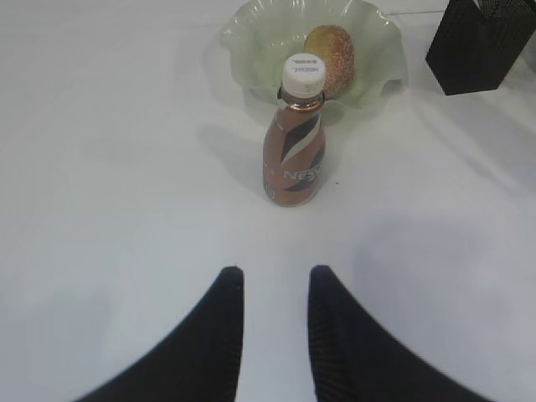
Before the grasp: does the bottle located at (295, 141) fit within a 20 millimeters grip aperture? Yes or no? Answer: No.
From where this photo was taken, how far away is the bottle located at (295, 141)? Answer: 34.5 centimeters.
